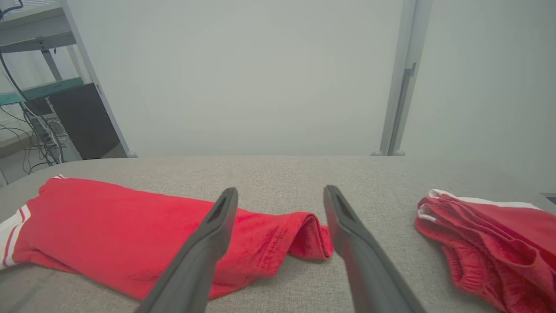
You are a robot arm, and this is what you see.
<question>How far away does pixel 316,108 sit from the point where this was shot?</question>
<answer>Approx. 67.1 centimeters</answer>
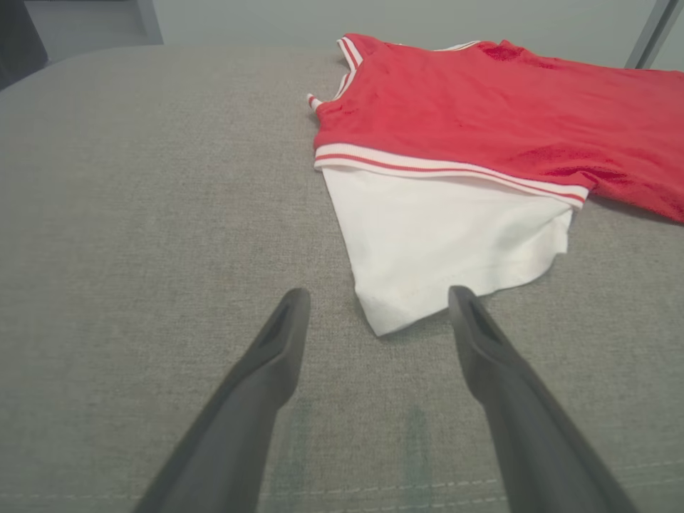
<question>How far away does pixel 15,231 sit from the point where this was shot?</question>
<answer>Approx. 19.0 centimeters</answer>
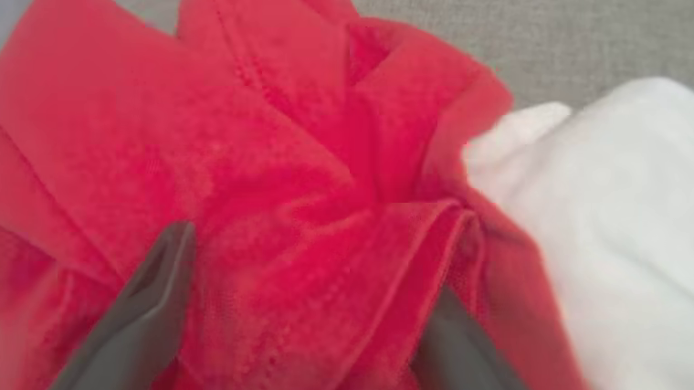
<question>How far away does pixel 676,73 sit from the point where this was shot?</question>
<answer>Approx. 12.8 centimeters</answer>
